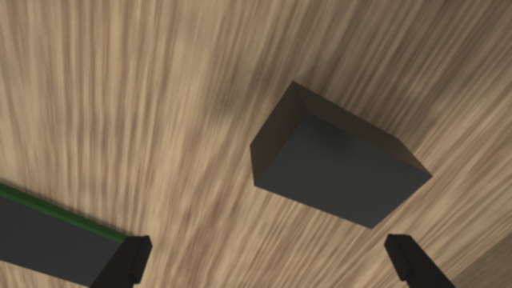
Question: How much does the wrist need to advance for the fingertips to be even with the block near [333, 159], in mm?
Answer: 34

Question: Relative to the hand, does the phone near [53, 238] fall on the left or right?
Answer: left

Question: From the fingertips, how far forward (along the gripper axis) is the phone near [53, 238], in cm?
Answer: 5.3

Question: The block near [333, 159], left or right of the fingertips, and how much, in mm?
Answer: right: 34

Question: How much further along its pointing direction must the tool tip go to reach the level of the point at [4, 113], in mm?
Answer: 60

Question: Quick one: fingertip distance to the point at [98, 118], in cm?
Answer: 11.6

